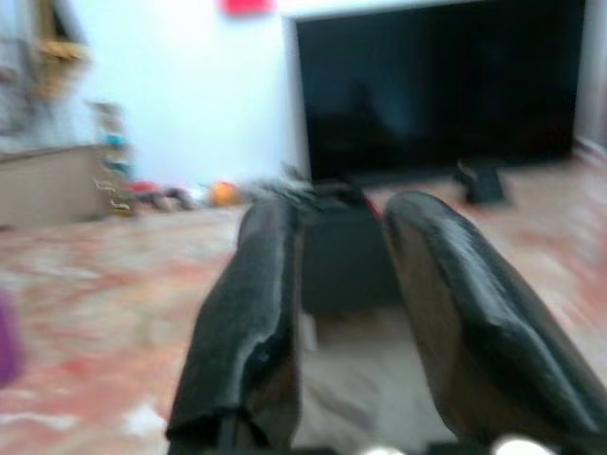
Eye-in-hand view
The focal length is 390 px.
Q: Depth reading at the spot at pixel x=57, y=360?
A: About 38 centimeters from the camera.
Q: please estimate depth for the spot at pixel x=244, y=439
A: The camera is 6 centimeters from the spot at pixel x=244, y=439.
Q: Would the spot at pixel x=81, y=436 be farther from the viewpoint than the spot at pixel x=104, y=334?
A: No
